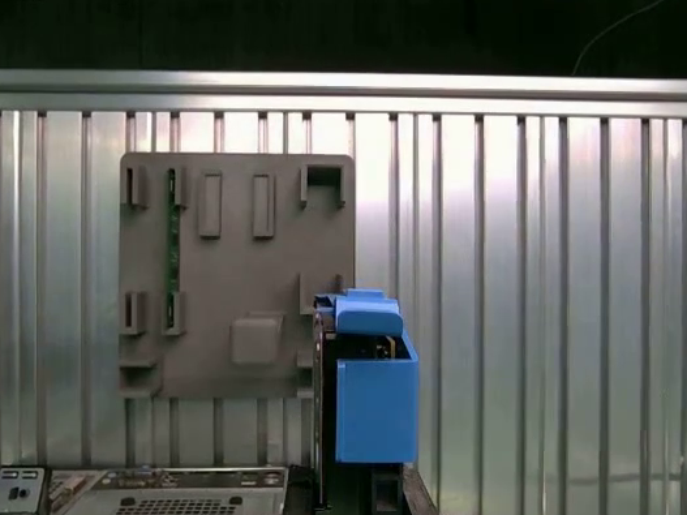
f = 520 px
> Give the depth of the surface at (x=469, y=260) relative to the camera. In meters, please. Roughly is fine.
0.48 m, roughly.
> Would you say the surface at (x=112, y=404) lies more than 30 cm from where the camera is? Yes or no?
yes
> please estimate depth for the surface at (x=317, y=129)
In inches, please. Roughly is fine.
Looks like 19 in.
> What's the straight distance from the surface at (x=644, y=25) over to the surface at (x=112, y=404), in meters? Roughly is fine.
Just about 1.54 m.
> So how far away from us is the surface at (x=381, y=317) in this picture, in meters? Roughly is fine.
It's about 0.13 m away.
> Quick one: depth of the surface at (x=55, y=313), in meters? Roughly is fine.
I'd estimate 0.45 m.
